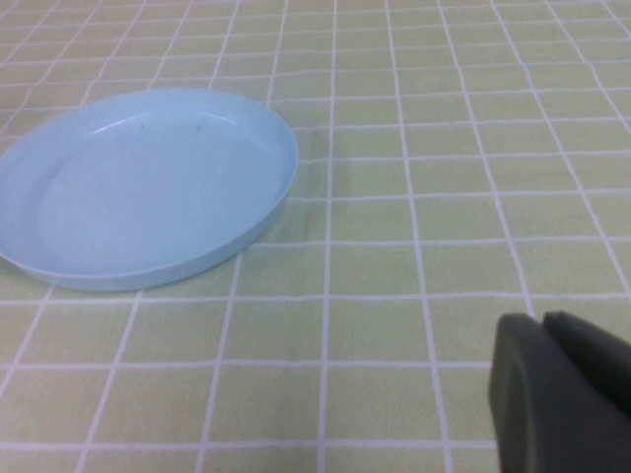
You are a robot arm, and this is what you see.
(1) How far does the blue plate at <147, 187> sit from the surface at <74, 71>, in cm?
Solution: About 22.7cm, straight-line.
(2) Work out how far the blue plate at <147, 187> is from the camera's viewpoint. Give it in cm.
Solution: 40.7cm or so.
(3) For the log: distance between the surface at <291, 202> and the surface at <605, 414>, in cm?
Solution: Approximately 31.5cm.
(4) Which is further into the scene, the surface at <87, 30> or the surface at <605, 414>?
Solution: The surface at <87, 30> is more distant.
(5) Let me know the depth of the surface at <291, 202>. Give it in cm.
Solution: It's roughly 38.8cm from the lens.
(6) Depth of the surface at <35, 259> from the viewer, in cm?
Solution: Depth: 35.2cm.
